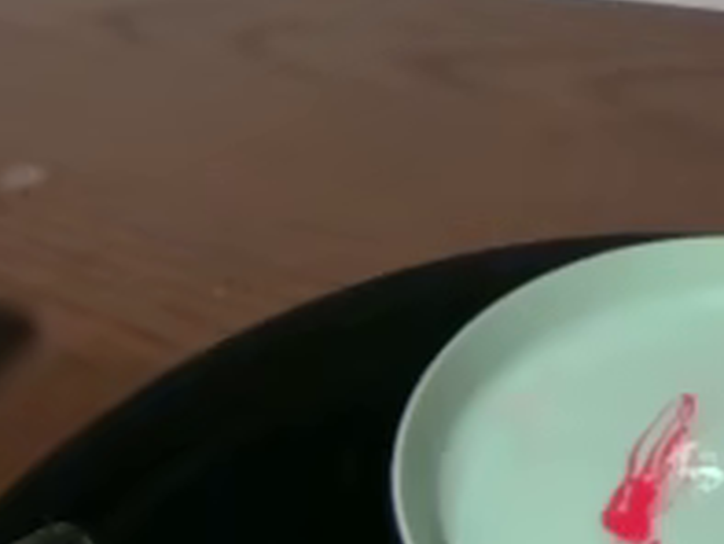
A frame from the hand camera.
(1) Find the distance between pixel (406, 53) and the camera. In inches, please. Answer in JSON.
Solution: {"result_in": 24.1}
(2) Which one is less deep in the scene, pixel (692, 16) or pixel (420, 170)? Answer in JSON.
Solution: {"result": "pixel (420, 170)"}
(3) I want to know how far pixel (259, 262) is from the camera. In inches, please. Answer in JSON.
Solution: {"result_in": 18.4}
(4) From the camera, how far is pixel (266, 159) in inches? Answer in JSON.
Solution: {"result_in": 21.0}
